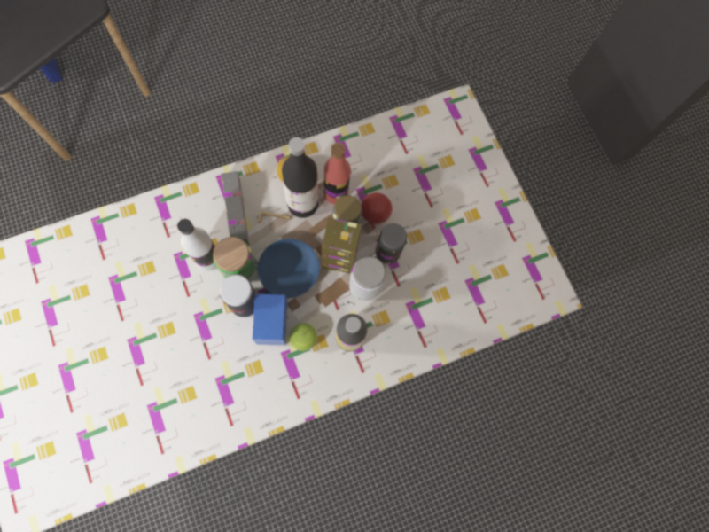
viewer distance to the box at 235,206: 1.32m.
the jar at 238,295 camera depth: 1.17m.
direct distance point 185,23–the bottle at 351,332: 1.71m.
